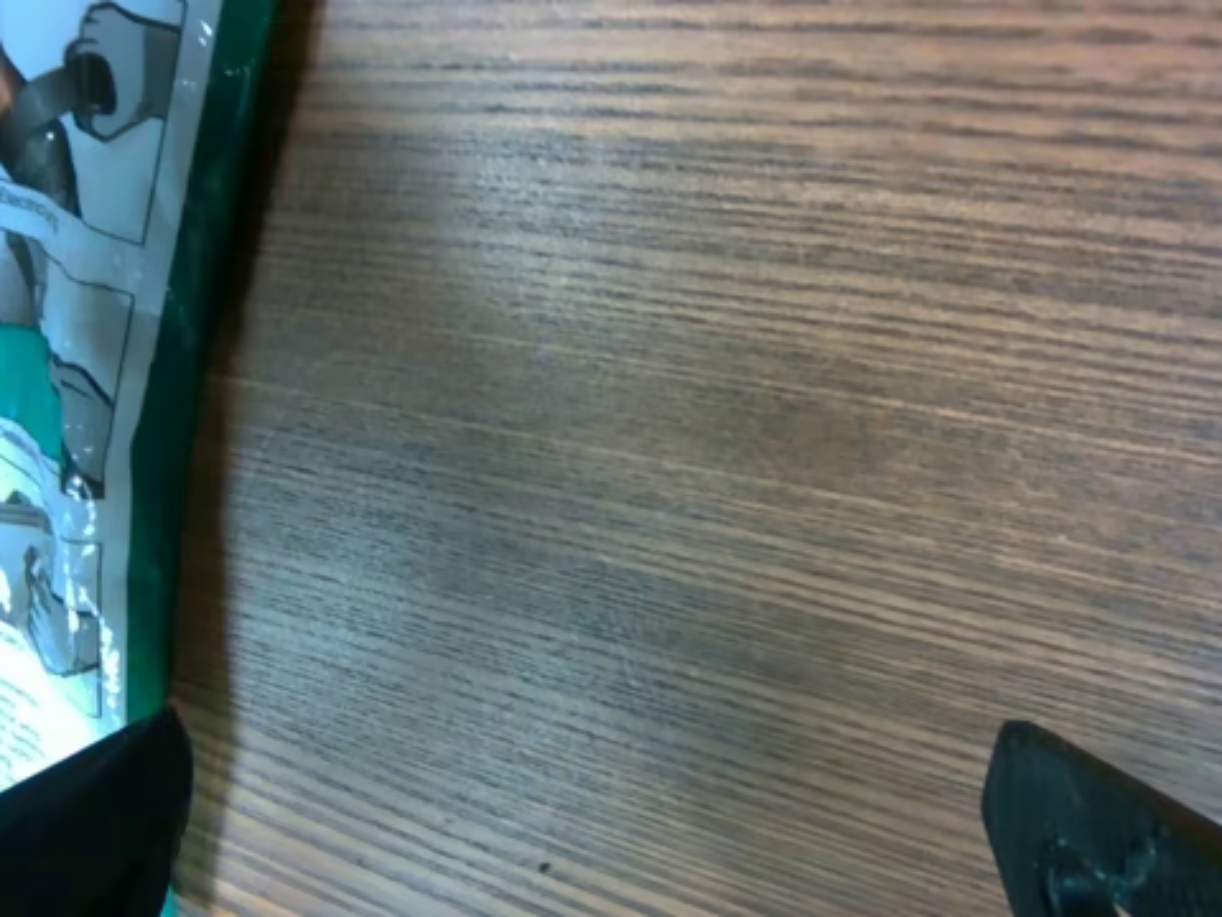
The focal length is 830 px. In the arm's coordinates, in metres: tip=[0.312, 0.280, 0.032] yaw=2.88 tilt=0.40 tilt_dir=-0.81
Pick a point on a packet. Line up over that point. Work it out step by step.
Packet: pixel (16, 131)
Spot straight below the gripper: (677, 616)
Offset right in the image ≈ -0.119 m
Offset up in the image ≈ 0.079 m
Image right, in the arm's axes = (cos(yaw), sin(yaw)) = (cos(2.88), sin(2.88)) = (-0.966, 0.259)
Image up, in the arm's axes = (-sin(yaw), cos(yaw)) = (-0.259, -0.966)
Move = offset right × image right + offset up × image up = -0.119 × (-0.966, 0.259) + 0.079 × (-0.259, -0.966) = (0.094, -0.107) m
New position = tip + move = (0.312, 0.280) + (0.094, -0.107) = (0.406, 0.173) m
Length of the move = √(0.094² + (-0.107)²) = 0.142 m
Lined up before the move (within 0.02 m)? 0.142 ≥ 0.02, so no
